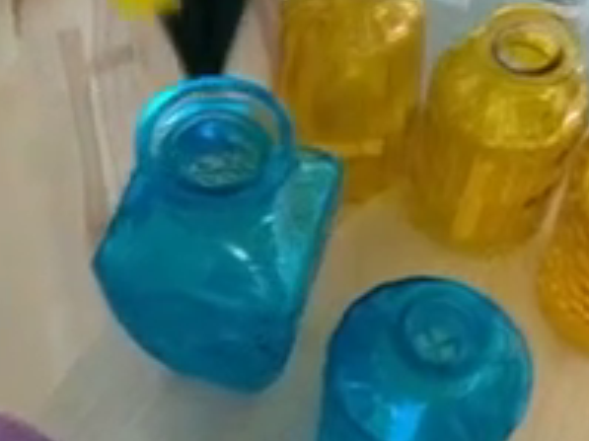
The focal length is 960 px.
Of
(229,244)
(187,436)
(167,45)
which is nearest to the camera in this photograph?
(229,244)

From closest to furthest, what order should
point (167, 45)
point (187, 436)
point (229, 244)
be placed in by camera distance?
point (229, 244), point (187, 436), point (167, 45)

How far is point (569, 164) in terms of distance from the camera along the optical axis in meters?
0.360

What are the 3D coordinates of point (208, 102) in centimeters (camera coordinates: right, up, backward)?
(-2.6, 3.5, -29.9)

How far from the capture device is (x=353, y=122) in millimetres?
385

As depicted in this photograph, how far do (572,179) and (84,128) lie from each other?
0.369 metres

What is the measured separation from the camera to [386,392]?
27.9cm

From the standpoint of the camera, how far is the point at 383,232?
415 mm

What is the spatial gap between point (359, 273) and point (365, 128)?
60mm

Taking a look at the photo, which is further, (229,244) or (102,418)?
(102,418)

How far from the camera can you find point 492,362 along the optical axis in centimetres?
28.1

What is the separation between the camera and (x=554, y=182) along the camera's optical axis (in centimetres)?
37.6

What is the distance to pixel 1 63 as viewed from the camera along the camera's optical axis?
0.656 meters

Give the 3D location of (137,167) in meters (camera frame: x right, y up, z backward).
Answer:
(-0.047, 0.015, -0.292)

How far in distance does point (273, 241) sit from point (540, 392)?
153mm

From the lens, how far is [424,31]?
382 millimetres

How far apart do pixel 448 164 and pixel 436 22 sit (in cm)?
6.1

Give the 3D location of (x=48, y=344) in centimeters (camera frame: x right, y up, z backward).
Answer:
(-14.1, -7.1, -54.2)

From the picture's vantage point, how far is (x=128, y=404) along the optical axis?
369 mm

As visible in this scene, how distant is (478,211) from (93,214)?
284 millimetres

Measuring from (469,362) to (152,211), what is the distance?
0.335 feet

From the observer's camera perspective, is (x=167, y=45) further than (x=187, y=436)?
Yes
